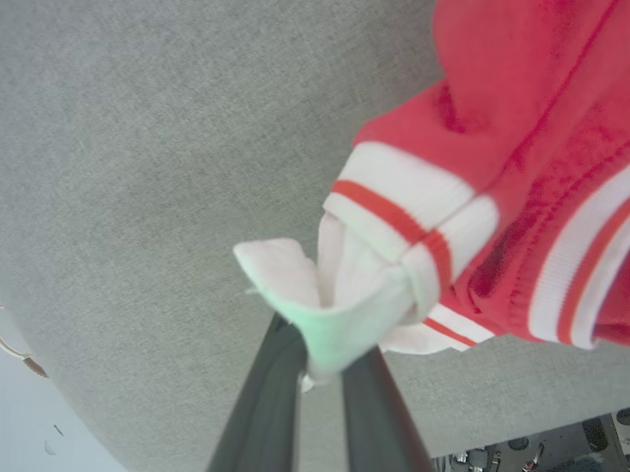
- the camera and the surface at (351, 86) more than 240 millimetres apart?
- No.
- Of the surface at (492, 372) and the surface at (174, 358), which sits deeper in the scene?
- The surface at (174, 358) lies farther out.
- What's the 3D distance the surface at (231, 364) to the surface at (39, 16)? Roughly is fine.
- 235 millimetres or so.
- Give an estimate of the distance between the surface at (174, 358) and the surface at (215, 340). Roughly is fine.
- Best guess: 39 millimetres.
- Of the surface at (188, 56) and the surface at (215, 340), which is a longer way from the camera?
- My answer is the surface at (215, 340).
